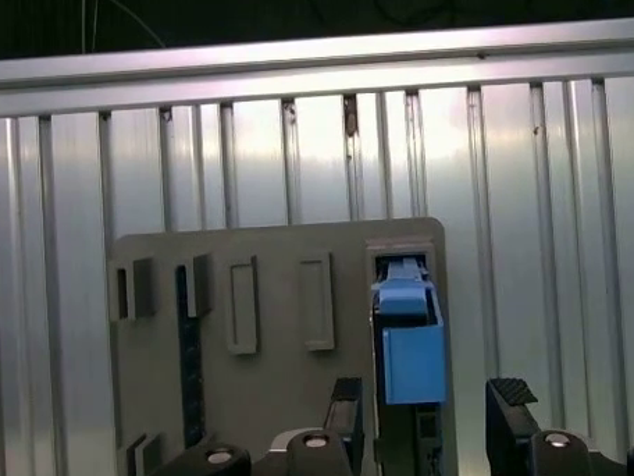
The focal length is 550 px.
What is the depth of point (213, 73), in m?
0.363
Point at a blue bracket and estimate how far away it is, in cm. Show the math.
Pixel: (410, 320)
Edge pixels: (381, 333), (444, 329)
Apparent span = sqrt((444 - 381)**2 + (333 - 329)**2) = 63 px
Actual span ~ 2.2 cm
Distance = focal length * actual span / apparent span = 550 * 2.2 / 63 = 19.2 cm
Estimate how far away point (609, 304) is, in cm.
35.5
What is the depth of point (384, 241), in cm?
33.1
